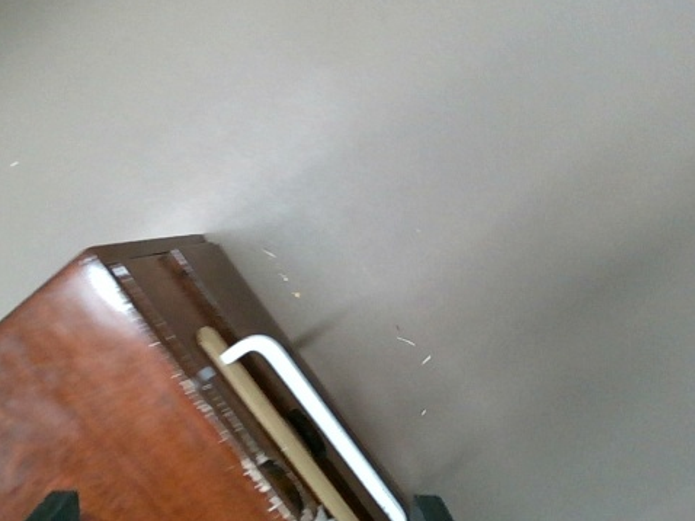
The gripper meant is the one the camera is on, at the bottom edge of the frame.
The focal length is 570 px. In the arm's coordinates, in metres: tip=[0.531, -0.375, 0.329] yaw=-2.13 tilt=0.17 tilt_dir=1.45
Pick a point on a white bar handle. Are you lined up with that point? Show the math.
White bar handle: pixel (330, 427)
Spot straight below the gripper: (329, 304)
Error right in the picture ~ 0.012 m
Error up in the picture ~ -0.047 m
Picture right, in the arm's axes = (cos(yaw), sin(yaw)) = (cos(-2.13), sin(-2.13)) = (-0.531, -0.848)
Picture up, in the arm's axes = (-sin(yaw), cos(yaw)) = (0.848, -0.531)
Move = error right * picture right + error up * picture up = 0.012 * (-0.531, -0.848) + (-0.047) * (0.848, -0.531) = (-0.046, 0.015) m
Goal = tip + move = (0.531, -0.375) + (-0.046, 0.015) = (0.485, -0.360) m
Length of the move = sqrt((-0.046)**2 + 0.015**2) = 0.048 m
Lined up (within 0.02 m)? 0.048 >= 0.02, so no
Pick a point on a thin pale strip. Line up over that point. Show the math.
Thin pale strip: pixel (256, 412)
Spot straight below the gripper: (329, 304)
Error right in the picture ~ -0.032 m
Error up in the picture ~ -0.037 m
Picture right, in the arm's axes = (cos(yaw), sin(yaw)) = (cos(-2.13), sin(-2.13)) = (-0.531, -0.848)
Picture up, in the arm's axes = (-sin(yaw), cos(yaw)) = (0.848, -0.531)
Move = error right * picture right + error up * picture up = -0.032 * (-0.531, -0.848) + (-0.037) * (0.848, -0.531) = (-0.014, 0.047) m
Goal = tip + move = (0.531, -0.375) + (-0.014, 0.047) = (0.517, -0.328) m
Length of the move = sqrt((-0.014)**2 + 0.047**2) = 0.049 m
Lined up already (within 0.02 m)? 0.049 >= 0.02, so no
